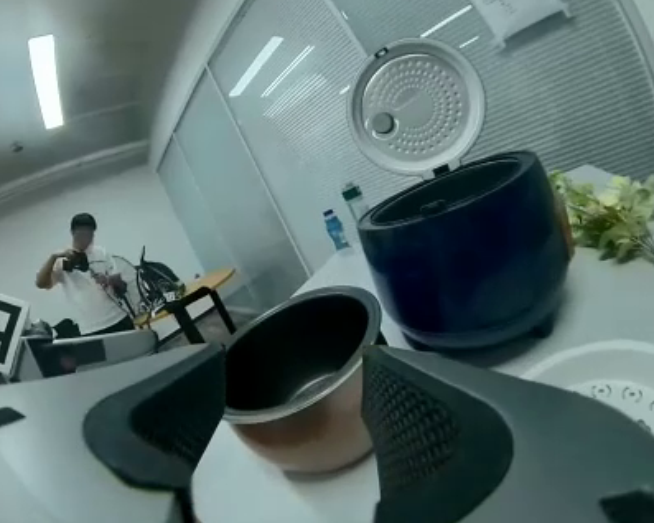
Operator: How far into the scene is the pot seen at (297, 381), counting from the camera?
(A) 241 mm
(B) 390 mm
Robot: (B) 390 mm
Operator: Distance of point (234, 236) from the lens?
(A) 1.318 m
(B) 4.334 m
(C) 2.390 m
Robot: (C) 2.390 m
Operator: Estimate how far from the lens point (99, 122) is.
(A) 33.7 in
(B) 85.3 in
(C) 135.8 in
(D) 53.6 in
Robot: (B) 85.3 in
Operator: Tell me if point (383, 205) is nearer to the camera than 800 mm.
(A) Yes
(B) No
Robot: (A) Yes
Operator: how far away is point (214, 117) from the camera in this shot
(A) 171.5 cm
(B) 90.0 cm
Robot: (A) 171.5 cm
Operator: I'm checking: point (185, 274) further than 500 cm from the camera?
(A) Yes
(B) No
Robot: (B) No
